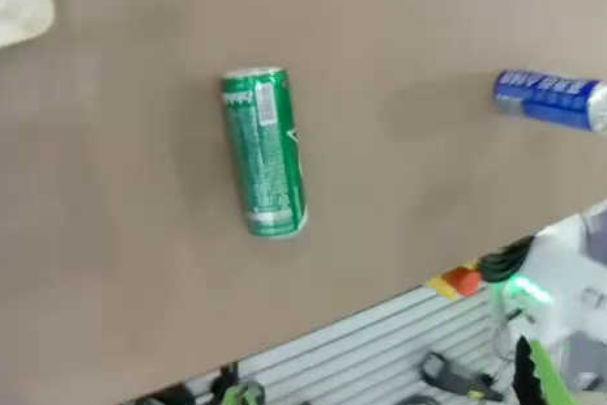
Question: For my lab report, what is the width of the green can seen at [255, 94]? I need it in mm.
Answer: ~47 millimeters

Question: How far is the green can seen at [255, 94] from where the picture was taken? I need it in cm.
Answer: ~32.6 centimeters

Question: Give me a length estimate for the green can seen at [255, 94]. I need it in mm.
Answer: ~132 millimeters

